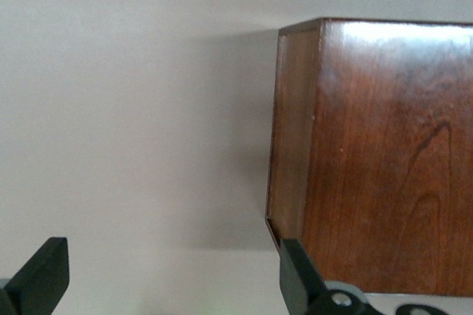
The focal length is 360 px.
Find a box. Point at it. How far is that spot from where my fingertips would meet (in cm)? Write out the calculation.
Where the fingertips would meet: at (173, 258), depth ≈ 16.4 cm
Box: at (389, 156), depth ≈ 42.8 cm
Forward = object depth − fingertip depth = 42.8 − 16.4 = 26.4 cm
Right of the fingertips ≈ 24.1 cm
Down from the fingertips ≈ -2.1 cm
Distance = √(forward² + right² + down²) = √(26.4² + 24.1² + (-2.1)²) = 35.8 cm
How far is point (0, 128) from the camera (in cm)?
63.7
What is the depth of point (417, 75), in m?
0.410
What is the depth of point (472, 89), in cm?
41.3
